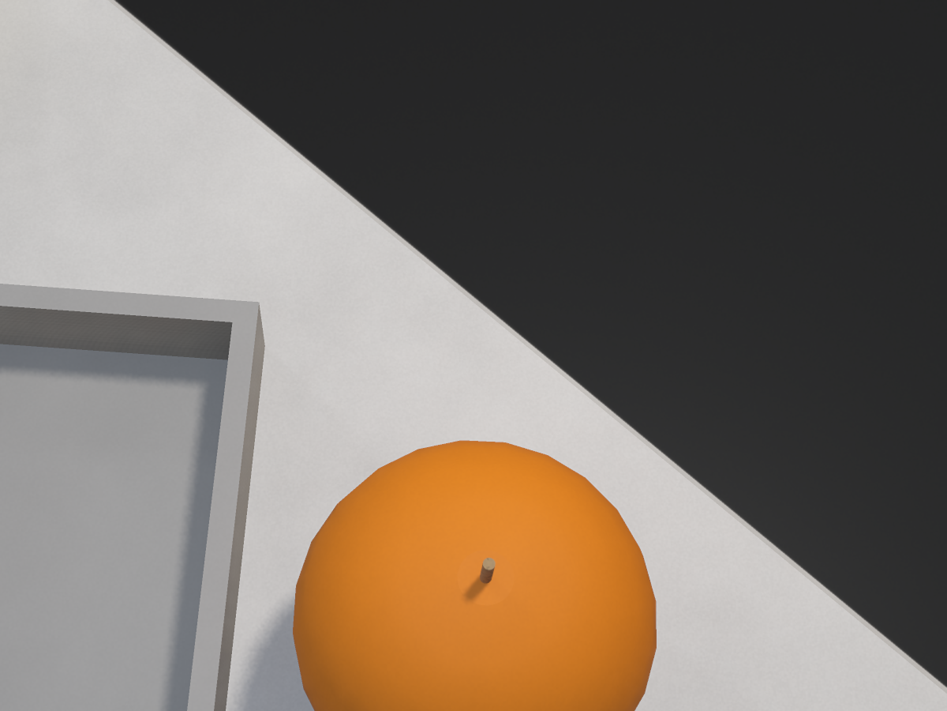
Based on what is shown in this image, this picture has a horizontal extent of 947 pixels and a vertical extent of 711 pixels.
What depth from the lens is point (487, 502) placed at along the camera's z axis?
0.35 metres

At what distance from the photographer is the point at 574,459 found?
1.434 ft

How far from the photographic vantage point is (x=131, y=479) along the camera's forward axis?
42.5 centimetres

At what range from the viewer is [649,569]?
42.7 centimetres

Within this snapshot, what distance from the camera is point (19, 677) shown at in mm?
404

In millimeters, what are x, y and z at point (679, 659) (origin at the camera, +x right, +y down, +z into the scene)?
(51, 75, 418)

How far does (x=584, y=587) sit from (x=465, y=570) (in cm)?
2.5

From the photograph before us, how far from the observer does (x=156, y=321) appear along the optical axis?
1.373 feet

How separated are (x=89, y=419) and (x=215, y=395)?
3.2 centimetres

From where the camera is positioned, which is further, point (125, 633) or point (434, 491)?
point (125, 633)

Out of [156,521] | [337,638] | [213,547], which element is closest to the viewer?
[337,638]

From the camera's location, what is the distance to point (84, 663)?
40.6cm

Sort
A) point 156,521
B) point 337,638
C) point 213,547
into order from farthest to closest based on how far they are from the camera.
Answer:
point 156,521 > point 213,547 > point 337,638

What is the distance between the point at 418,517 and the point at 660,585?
0.10 meters

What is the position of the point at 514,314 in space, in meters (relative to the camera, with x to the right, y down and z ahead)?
(0.034, -0.034, 1.400)

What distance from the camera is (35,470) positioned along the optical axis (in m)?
0.42

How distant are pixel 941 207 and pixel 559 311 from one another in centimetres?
34.9

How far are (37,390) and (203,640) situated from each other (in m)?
0.09

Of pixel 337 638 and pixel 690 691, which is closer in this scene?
pixel 337 638

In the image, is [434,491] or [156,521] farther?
[156,521]

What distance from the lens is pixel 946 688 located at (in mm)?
421

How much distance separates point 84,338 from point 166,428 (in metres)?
0.03

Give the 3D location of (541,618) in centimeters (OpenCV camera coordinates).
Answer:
(1.4, 5.3, 34.6)
